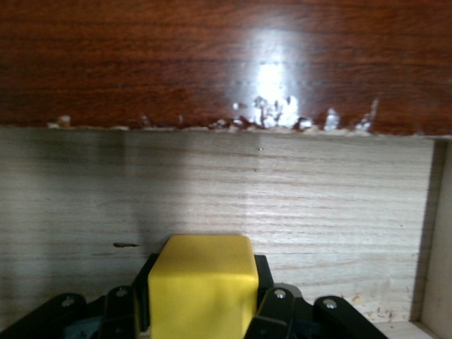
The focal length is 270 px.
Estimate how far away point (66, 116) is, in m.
0.075
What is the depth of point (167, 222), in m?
0.170
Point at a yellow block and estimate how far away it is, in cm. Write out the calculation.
Pixel: (203, 280)
Edges: (149, 287), (257, 287)
Size in pixels = 257 - 149 = 108 px
Physical size: about 5.0 cm
Distance from the camera = focal length * physical size / size in pixels = 270 * 5.0 / 108 = 12.5 cm
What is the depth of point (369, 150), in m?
0.182
